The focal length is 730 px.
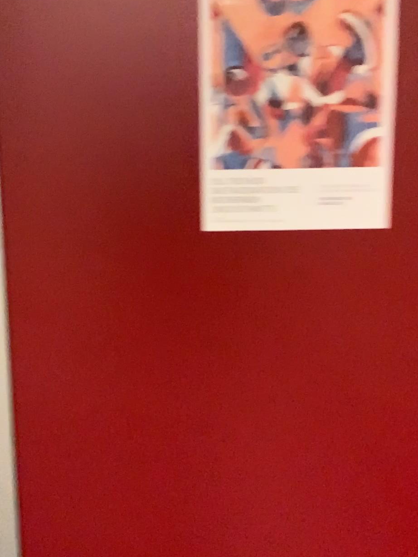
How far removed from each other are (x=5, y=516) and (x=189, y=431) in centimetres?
36

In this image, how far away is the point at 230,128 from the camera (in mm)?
1136

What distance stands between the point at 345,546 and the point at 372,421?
239 mm

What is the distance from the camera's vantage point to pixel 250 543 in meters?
1.31

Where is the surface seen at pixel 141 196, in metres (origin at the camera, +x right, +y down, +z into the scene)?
(-0.11, -0.13, 1.16)

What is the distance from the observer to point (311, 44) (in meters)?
1.10

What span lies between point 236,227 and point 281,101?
21cm

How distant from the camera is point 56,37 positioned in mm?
1097

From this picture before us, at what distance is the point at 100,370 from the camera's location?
4.03 feet

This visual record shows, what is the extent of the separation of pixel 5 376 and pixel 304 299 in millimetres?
516

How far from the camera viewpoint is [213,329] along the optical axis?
121 cm

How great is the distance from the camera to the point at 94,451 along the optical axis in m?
1.26

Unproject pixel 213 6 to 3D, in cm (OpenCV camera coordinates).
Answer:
(1, -41, 109)

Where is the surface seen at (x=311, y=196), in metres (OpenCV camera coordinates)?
(0.16, -0.13, 1.16)

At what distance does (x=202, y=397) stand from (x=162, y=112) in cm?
48

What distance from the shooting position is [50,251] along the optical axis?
1.18m

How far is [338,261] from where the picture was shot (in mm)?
1186

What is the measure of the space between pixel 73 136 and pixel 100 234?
162 millimetres
